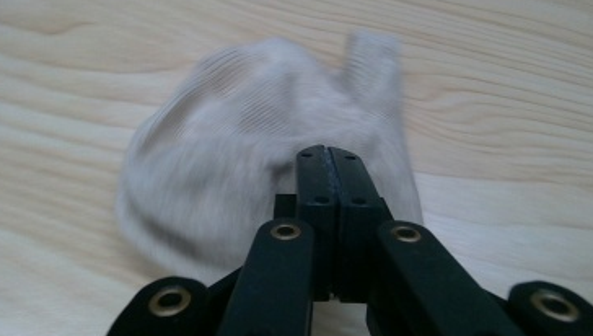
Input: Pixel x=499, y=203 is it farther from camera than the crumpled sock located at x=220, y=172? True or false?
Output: True
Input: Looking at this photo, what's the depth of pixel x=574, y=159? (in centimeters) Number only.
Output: 13.0
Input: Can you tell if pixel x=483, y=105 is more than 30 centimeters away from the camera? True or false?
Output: False
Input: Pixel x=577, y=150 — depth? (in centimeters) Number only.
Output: 13.2
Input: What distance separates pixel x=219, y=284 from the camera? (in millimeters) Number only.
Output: 65
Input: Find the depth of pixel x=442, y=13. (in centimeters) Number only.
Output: 16.2
